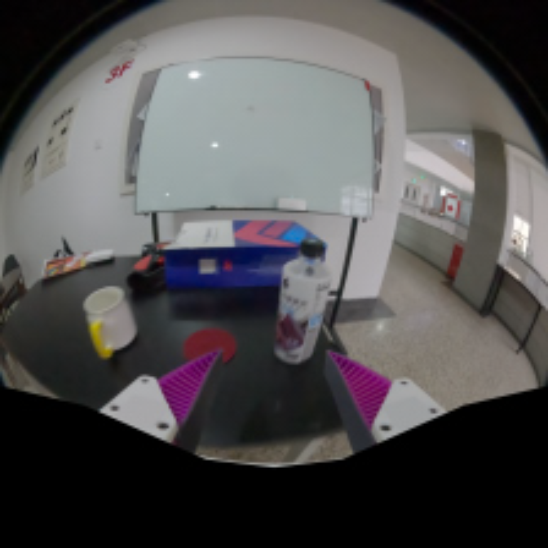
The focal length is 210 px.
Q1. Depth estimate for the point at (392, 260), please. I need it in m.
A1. Close to 3.326 m.

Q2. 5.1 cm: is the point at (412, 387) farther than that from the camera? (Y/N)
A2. Y

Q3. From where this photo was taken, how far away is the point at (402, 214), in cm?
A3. Around 418.4 cm.

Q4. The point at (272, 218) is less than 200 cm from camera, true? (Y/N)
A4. Y

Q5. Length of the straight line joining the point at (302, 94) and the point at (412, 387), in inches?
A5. It comes to 46.6 in.

